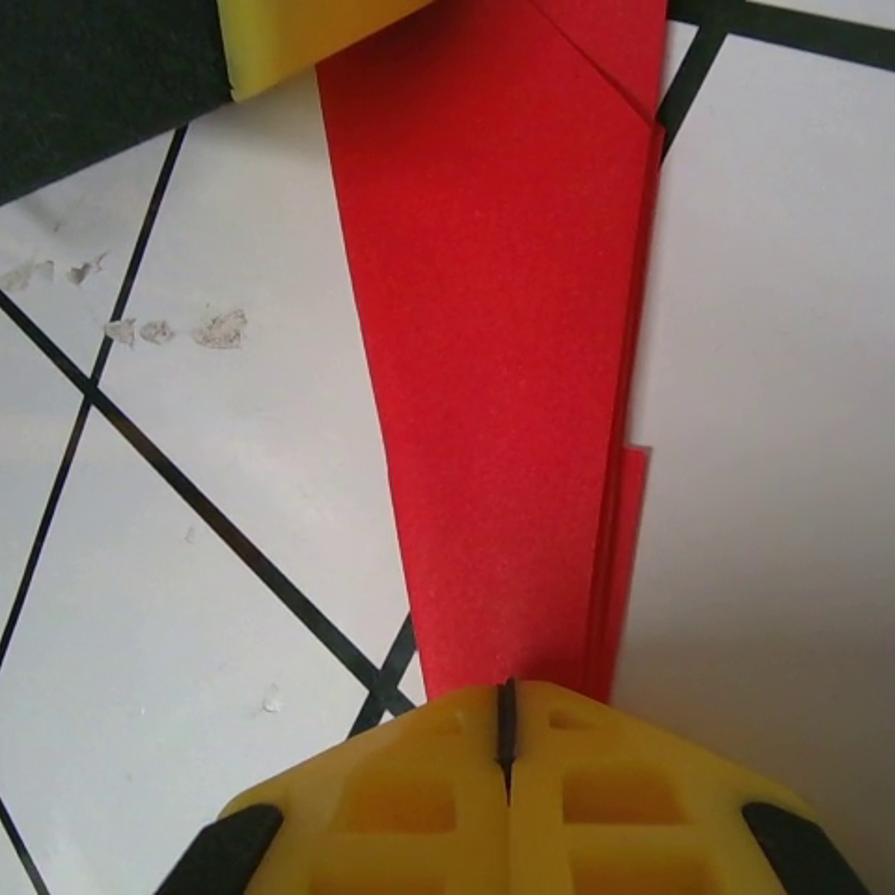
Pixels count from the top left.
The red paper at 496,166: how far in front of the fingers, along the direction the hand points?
It's 3.6 cm.
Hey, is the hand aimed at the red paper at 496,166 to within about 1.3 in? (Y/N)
N
